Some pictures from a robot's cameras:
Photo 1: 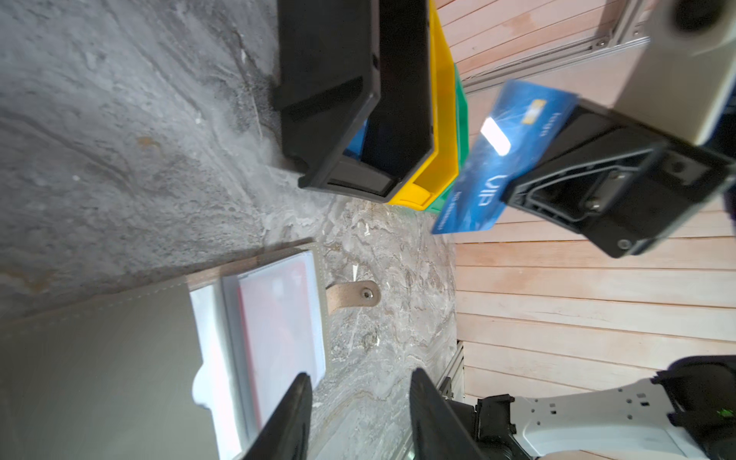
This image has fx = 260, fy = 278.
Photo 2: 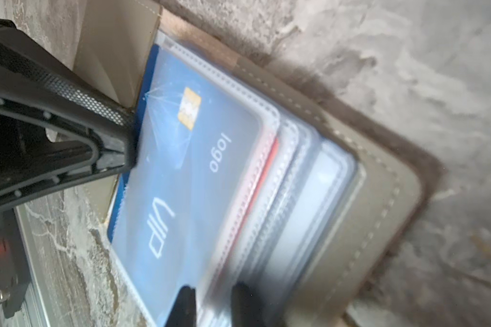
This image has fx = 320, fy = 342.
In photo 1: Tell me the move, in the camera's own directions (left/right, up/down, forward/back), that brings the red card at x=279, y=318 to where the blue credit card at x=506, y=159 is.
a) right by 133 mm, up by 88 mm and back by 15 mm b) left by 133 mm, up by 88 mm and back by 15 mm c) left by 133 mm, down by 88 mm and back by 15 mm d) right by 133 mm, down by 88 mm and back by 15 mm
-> a)
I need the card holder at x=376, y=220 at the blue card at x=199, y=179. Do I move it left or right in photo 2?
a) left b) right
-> a)
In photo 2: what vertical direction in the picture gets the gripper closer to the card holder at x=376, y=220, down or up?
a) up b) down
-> a)
